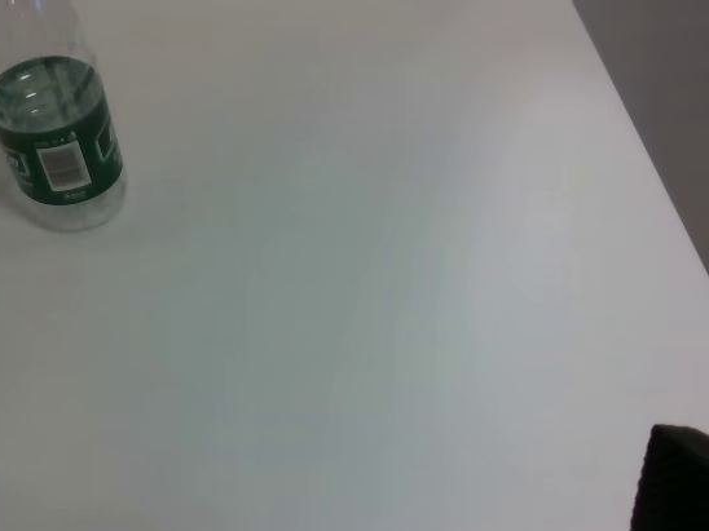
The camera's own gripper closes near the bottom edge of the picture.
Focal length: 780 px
Seen from the wrist camera, the bottle is offset from the fingertips by 12.7 cm to the left.
Looking through the camera, the bottle is about 37.4 cm away.
